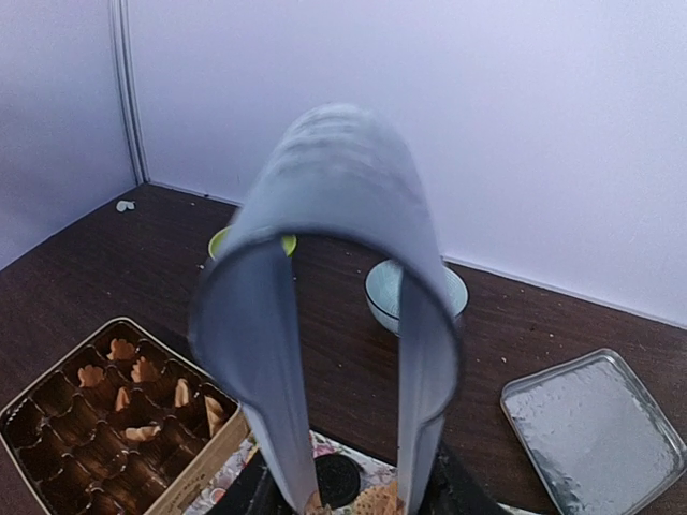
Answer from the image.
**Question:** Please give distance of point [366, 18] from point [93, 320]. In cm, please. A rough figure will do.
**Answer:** 54 cm.

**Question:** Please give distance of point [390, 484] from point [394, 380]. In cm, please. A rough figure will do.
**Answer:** 12 cm.

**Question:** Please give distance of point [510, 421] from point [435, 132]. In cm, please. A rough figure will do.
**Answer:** 37 cm.

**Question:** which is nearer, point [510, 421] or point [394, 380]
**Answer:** Point [510, 421].

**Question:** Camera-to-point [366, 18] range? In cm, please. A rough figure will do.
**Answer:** 42 cm.

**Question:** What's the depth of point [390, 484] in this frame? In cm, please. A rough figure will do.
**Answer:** 24 cm.

